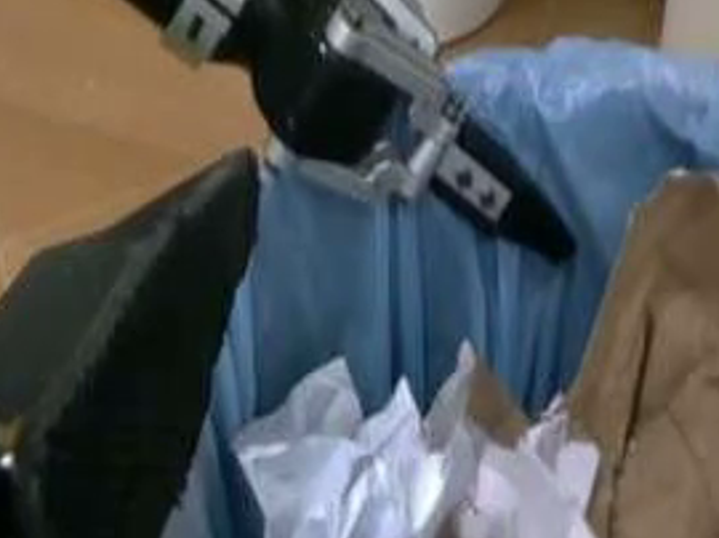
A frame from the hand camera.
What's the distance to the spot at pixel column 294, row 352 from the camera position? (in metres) It's roughly 0.292 m from the lens.
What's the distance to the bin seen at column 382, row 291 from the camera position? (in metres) It's roughly 0.297 m from the lens.
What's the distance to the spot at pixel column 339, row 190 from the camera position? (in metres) It's roughly 0.275 m from the lens.
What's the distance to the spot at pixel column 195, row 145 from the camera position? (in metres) It's roughly 0.939 m from the lens.
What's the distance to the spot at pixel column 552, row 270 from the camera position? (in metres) It's roughly 0.308 m from the lens.
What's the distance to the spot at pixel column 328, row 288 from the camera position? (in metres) It's roughly 0.290 m from the lens.
